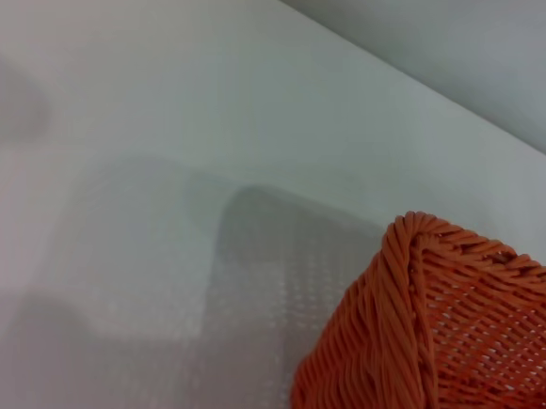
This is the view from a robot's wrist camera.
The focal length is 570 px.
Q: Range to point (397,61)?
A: about 17.8 inches
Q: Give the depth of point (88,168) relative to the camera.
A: about 10.1 inches
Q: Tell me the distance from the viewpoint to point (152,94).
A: about 11.4 inches
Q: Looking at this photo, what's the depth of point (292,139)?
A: about 13.3 inches
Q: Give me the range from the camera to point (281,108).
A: about 13.4 inches
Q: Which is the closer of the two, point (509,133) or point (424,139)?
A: point (424,139)
